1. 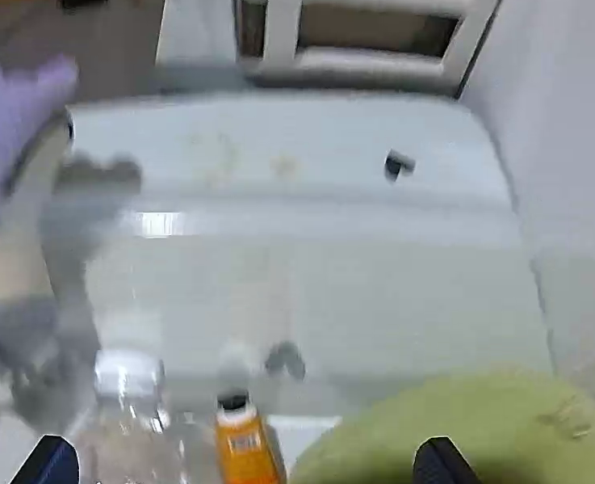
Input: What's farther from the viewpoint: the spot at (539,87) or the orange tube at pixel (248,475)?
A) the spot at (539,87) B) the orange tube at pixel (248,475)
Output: A
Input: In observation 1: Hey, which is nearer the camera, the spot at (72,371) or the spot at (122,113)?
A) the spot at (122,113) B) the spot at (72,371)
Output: B
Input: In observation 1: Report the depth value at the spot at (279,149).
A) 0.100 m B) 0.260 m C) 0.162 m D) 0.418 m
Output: D
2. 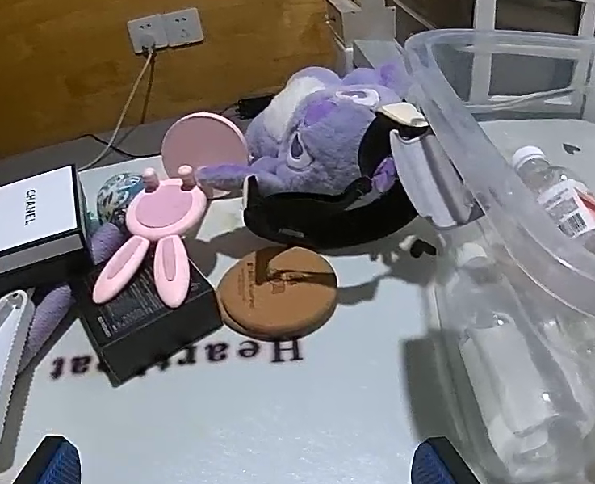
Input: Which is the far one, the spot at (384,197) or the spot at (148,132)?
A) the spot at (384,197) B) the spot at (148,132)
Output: B
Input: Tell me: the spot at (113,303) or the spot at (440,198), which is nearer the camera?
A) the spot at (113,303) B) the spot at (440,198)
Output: B
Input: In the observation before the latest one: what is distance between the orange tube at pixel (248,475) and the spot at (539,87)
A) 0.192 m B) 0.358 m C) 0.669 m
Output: B
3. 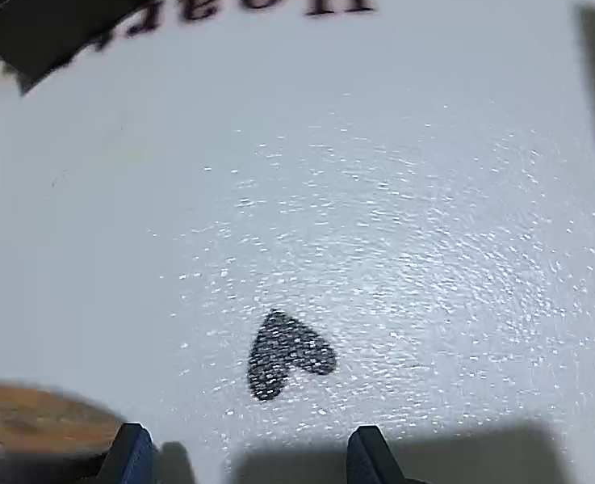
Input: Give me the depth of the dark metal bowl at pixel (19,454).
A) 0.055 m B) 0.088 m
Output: B
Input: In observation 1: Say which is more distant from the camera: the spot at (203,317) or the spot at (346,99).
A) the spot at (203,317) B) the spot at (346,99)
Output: B
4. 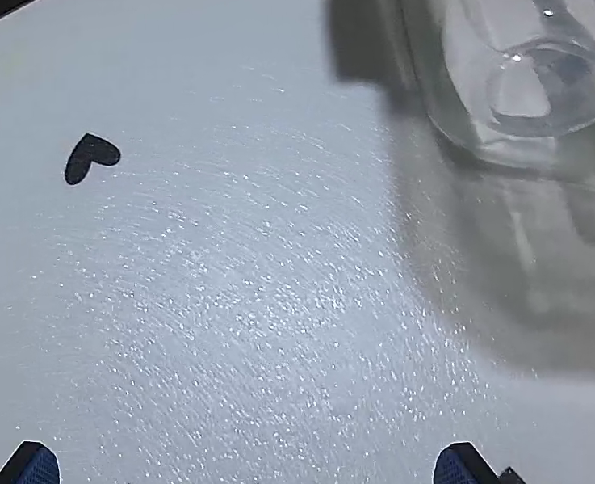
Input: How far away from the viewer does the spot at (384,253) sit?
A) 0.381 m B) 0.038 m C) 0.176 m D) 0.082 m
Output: C
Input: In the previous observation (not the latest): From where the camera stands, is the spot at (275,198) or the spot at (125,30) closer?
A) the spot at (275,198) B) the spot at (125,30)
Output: A
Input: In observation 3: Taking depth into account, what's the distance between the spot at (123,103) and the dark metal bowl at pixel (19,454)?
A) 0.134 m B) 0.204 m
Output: A
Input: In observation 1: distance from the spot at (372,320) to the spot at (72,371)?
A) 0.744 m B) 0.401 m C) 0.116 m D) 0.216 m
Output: D
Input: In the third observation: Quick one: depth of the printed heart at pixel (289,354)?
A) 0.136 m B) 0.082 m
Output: A
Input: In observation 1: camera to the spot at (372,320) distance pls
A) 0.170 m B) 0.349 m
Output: B
